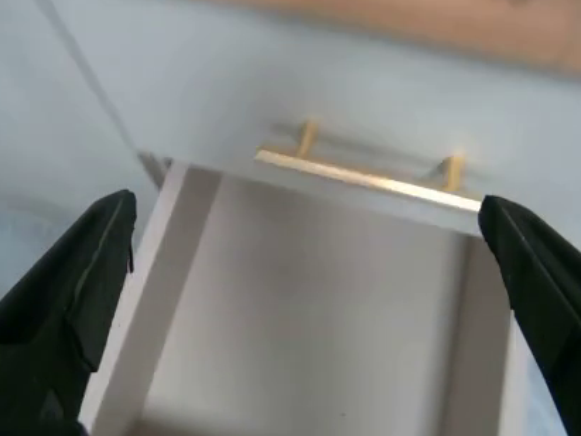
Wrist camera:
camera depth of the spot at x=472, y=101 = 24.2 centimetres.
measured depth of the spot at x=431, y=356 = 55.0 centimetres.
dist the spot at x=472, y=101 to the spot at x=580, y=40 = 5.9 centimetres.
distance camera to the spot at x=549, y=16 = 19.2 centimetres.
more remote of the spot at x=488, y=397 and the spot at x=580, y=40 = The spot at x=488, y=397.
